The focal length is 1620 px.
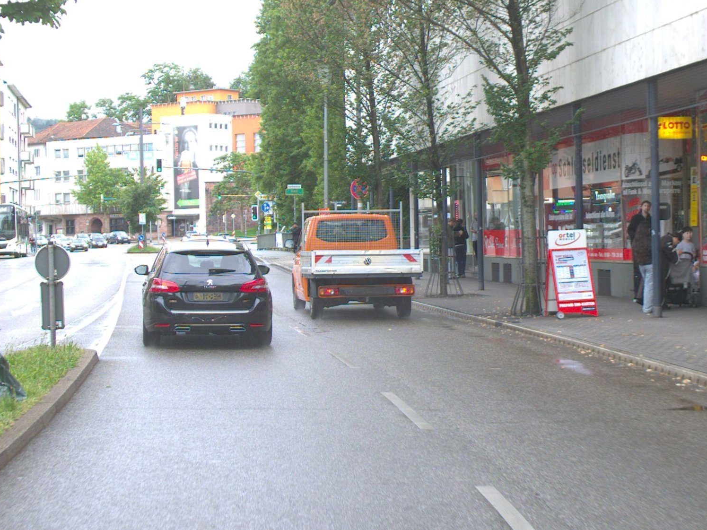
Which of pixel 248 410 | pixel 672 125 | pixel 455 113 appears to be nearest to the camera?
pixel 248 410

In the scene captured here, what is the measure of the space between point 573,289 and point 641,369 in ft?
27.4

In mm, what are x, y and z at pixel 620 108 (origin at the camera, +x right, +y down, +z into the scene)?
(4586, -2664, 27933)

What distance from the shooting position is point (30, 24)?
13265mm

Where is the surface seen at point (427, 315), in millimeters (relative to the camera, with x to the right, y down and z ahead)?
(1331, 900, 29019)

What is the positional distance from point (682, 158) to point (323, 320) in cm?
807

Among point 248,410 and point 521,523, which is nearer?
point 521,523

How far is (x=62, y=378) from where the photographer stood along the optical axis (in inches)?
605

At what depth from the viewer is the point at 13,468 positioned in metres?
10.5

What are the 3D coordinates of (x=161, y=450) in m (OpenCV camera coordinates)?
(-1.36, 1.30, 11.46)

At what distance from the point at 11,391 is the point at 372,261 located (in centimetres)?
1551

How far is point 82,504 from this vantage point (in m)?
9.33

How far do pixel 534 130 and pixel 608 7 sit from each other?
2.49m

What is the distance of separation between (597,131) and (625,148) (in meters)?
3.77

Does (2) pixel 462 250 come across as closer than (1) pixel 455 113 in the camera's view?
No

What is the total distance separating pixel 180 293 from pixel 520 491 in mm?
11668

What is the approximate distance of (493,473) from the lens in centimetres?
1071

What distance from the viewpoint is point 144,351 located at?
21021mm

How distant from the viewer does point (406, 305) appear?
2958 cm

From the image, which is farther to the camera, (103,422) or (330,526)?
(103,422)

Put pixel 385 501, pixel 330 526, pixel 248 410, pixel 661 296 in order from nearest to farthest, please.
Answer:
pixel 330 526
pixel 385 501
pixel 248 410
pixel 661 296

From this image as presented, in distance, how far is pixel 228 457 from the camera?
11305 millimetres

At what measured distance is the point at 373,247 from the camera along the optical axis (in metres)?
30.5
